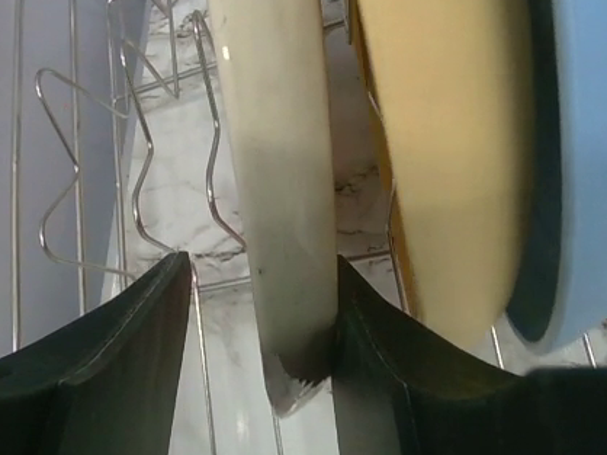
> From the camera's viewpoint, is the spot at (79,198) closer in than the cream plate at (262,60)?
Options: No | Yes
No
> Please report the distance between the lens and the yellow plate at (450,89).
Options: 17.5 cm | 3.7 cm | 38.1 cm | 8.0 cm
8.0 cm
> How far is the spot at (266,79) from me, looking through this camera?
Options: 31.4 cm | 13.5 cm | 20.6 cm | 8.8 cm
8.8 cm
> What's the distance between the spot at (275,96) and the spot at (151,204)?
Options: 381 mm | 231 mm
231 mm
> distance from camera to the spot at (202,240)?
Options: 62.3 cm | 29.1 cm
29.1 cm
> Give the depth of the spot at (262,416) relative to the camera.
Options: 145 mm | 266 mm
266 mm
